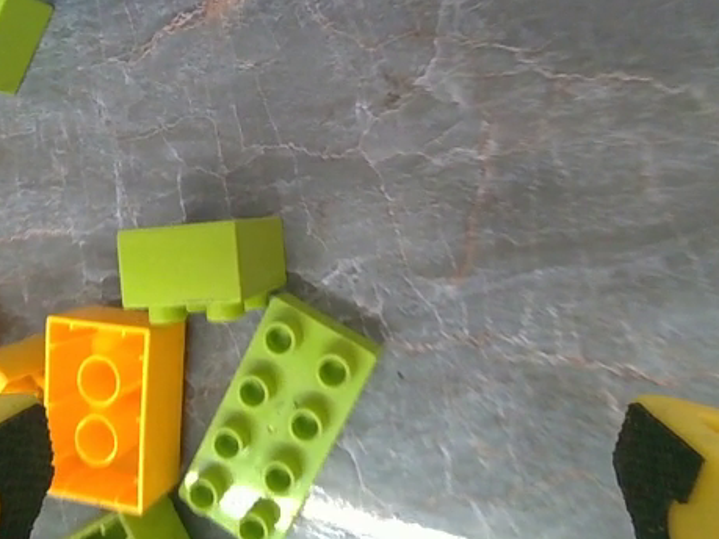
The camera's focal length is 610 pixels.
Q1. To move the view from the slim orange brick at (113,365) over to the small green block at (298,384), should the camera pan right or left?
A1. right

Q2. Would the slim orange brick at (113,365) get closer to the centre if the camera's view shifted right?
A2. no

